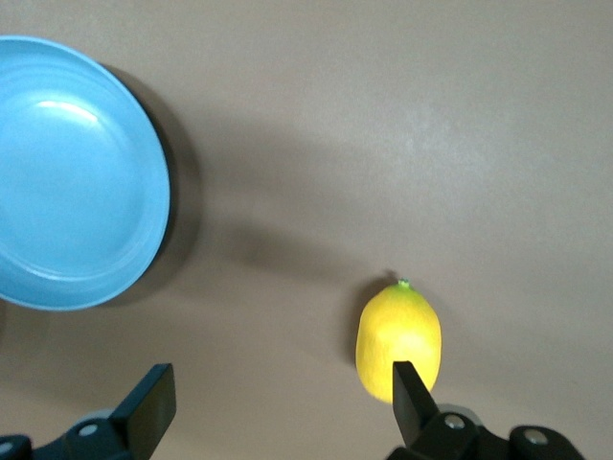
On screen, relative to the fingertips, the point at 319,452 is lower.
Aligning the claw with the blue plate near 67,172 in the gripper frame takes 17.5 centimeters left and 9.0 centimeters up.
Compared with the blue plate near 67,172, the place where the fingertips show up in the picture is lower.
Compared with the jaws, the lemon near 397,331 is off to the right.
